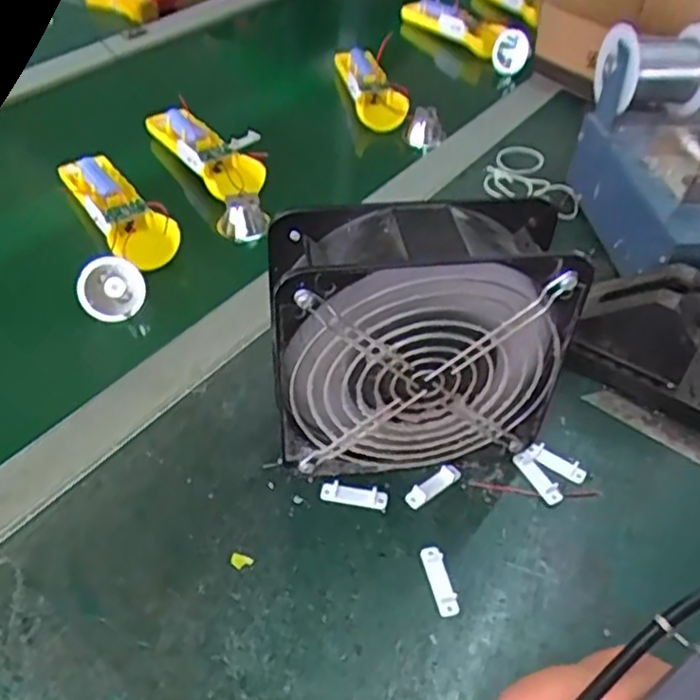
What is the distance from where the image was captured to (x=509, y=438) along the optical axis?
0.404 m

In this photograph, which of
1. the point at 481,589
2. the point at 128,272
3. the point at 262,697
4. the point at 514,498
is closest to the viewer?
the point at 262,697

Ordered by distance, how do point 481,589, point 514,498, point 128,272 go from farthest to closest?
point 128,272, point 514,498, point 481,589

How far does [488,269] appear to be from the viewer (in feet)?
1.013

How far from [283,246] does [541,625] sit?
228mm

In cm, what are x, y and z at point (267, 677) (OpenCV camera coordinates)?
(-3.8, 15.3, 32.5)

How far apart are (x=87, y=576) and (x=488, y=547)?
0.686 feet

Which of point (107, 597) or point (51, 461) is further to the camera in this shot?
point (51, 461)

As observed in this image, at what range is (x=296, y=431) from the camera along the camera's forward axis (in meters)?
0.372

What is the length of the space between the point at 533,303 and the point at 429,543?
0.141 m

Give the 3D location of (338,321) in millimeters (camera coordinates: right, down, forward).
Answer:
(-5, -13, 315)

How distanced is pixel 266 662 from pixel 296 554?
0.188 feet

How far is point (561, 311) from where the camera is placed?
13.37 inches

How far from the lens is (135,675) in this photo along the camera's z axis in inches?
12.68

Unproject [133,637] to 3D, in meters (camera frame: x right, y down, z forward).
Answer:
(-0.104, 0.138, 0.334)

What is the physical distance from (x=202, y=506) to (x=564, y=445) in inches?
8.64

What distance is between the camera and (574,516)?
0.392 meters

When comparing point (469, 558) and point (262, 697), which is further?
point (469, 558)

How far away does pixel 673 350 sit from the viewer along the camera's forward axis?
0.440 meters

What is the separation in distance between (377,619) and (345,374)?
0.123 m

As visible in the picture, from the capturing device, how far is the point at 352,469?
1.319ft

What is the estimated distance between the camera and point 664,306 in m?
0.425

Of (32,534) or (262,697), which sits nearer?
(262,697)
